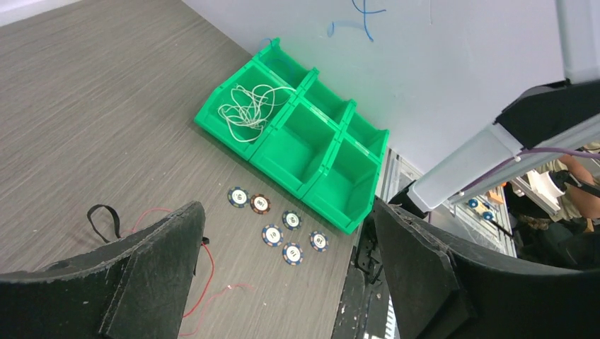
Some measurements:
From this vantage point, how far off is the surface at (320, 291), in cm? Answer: 53.5 cm
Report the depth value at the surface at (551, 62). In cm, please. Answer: 62.7 cm
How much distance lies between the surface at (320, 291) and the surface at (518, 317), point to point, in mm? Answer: 512 mm
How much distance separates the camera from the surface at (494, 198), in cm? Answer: 107.7 cm
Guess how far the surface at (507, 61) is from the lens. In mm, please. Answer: 649 mm
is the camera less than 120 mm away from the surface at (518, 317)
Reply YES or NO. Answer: YES
